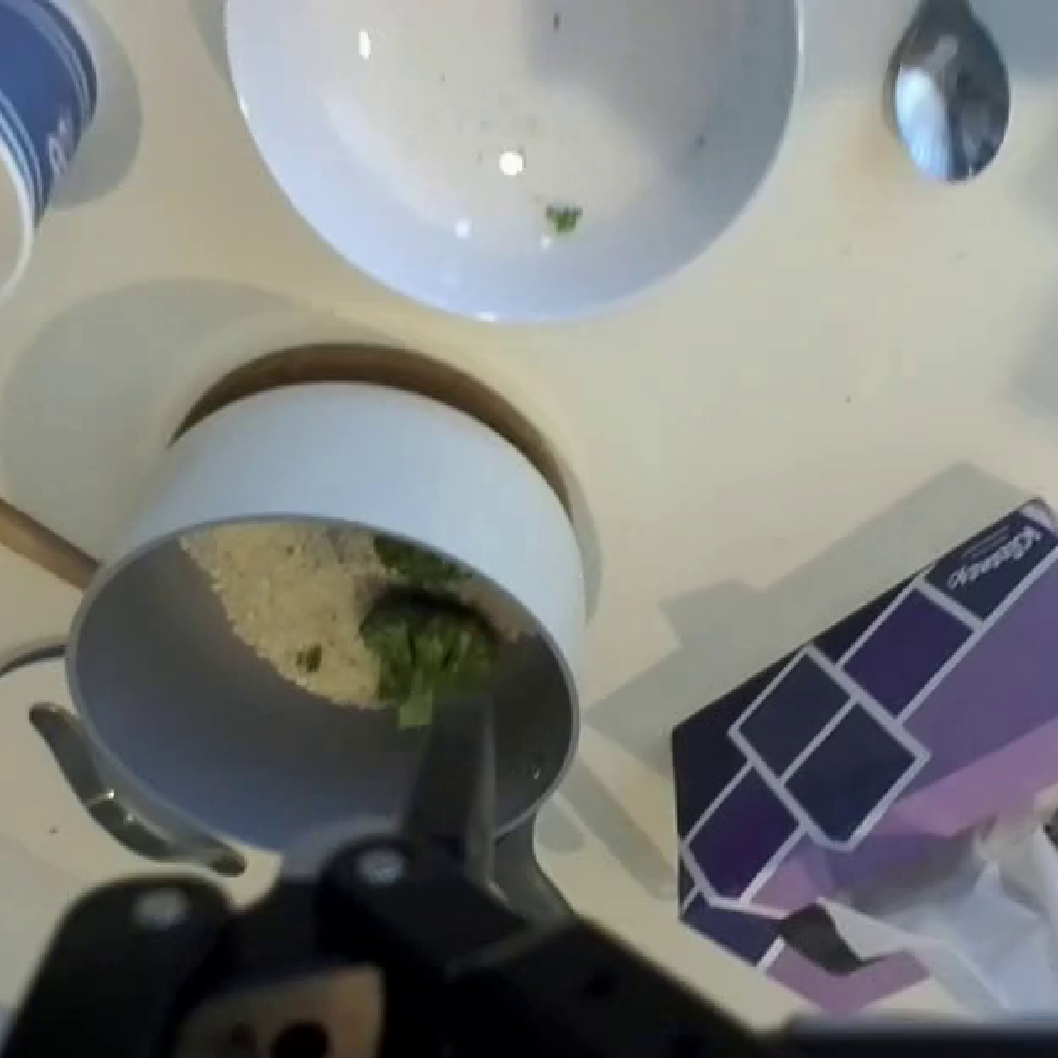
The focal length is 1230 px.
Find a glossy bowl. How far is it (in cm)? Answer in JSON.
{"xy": [516, 145], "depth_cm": 44.0}
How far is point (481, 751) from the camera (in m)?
0.141
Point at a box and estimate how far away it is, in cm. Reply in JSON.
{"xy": [971, 702], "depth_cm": 50.7}
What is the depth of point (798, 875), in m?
0.548
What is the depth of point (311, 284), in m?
0.494
